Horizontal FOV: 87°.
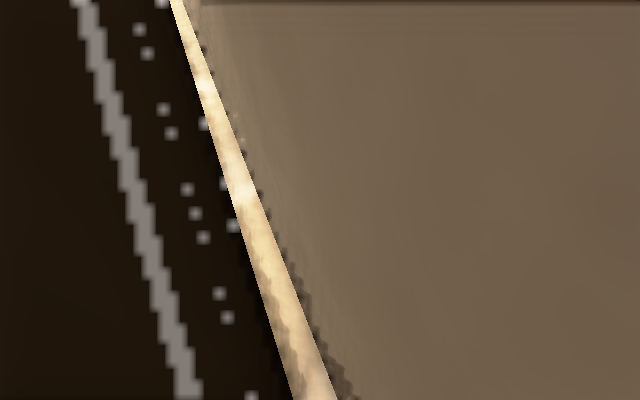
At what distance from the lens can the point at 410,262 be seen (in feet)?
0.35

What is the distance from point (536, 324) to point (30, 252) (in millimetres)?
76

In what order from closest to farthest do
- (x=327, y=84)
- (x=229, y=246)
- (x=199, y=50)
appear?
(x=327, y=84), (x=229, y=246), (x=199, y=50)

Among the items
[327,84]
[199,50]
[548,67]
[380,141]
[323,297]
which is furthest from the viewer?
[199,50]

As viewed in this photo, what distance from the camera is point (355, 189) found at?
136 millimetres

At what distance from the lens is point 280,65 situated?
189mm

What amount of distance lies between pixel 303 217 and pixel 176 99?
0.426 ft

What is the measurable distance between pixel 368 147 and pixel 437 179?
36 millimetres

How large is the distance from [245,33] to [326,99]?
0.17m

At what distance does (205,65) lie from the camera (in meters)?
1.23

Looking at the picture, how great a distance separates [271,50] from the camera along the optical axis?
19.8 centimetres

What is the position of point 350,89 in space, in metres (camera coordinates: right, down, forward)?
(0.010, -0.036, 0.110)

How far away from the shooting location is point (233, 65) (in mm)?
413

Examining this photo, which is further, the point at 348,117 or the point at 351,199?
the point at 351,199

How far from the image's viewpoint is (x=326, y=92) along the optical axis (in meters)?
0.13

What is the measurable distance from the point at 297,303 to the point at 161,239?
0.56 meters

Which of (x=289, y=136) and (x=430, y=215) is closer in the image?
(x=430, y=215)

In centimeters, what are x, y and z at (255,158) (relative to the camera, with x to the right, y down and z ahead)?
(-10.2, -6.5, 53.2)

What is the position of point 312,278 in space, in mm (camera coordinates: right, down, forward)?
(-8, 79, 340)

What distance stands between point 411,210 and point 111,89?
3.01 inches

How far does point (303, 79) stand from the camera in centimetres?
15.6

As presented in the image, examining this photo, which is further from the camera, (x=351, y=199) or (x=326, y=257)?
(x=326, y=257)

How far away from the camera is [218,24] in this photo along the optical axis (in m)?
0.43
